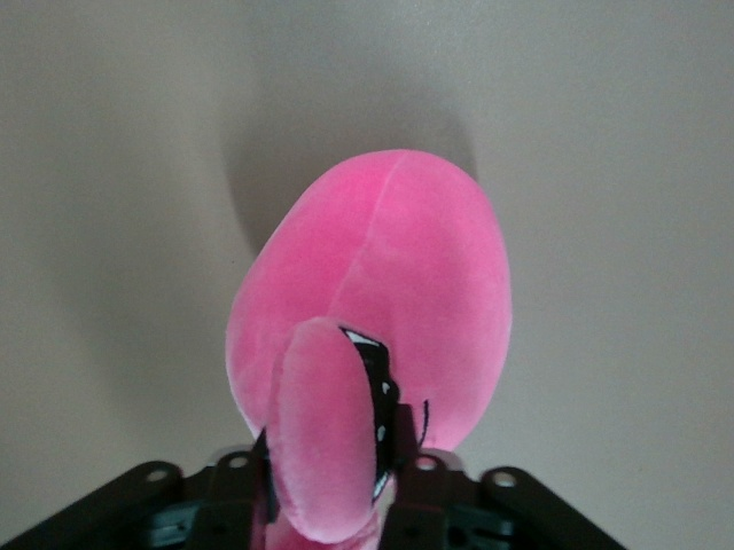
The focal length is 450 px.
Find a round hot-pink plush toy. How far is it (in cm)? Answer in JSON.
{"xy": [383, 268], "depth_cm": 17.1}
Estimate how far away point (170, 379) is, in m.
0.349
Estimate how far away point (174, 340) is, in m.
0.332
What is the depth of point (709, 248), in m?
0.284
